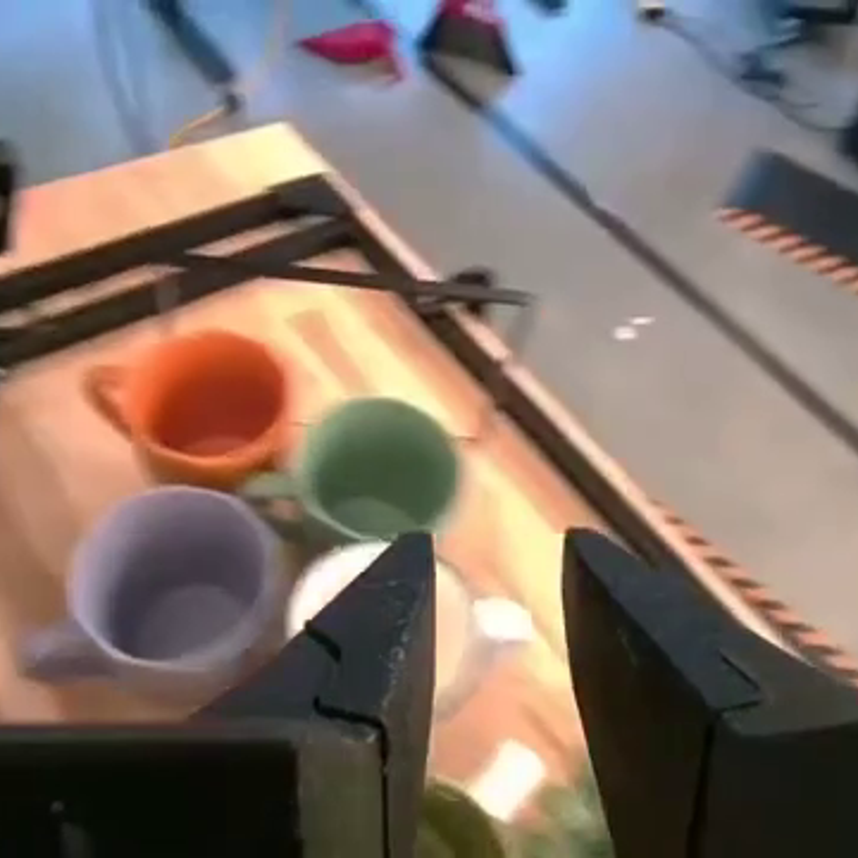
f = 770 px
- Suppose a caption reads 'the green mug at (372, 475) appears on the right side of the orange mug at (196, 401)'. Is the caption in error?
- No
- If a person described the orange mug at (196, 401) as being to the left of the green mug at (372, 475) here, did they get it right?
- Yes
